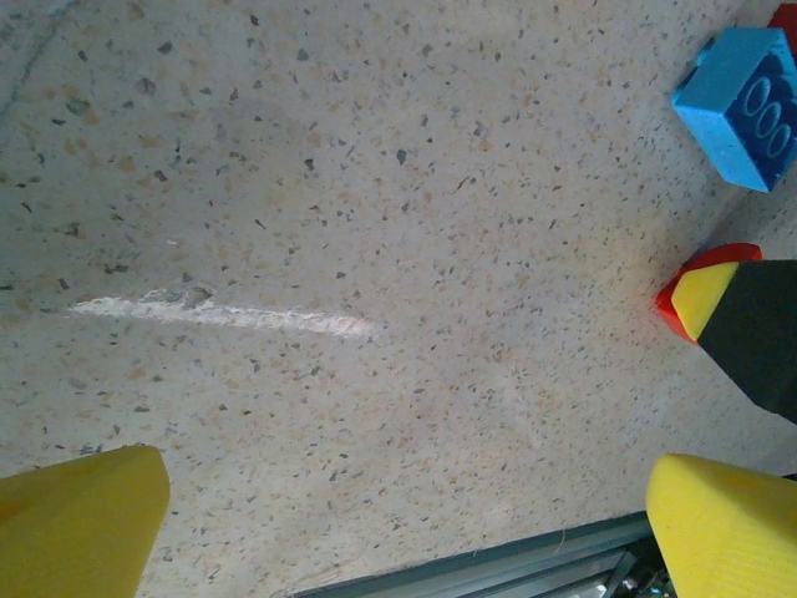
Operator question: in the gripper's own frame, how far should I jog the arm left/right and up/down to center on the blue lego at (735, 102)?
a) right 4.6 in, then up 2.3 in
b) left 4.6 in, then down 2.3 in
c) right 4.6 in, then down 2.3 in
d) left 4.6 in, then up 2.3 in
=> a
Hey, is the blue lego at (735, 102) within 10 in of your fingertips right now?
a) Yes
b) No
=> a
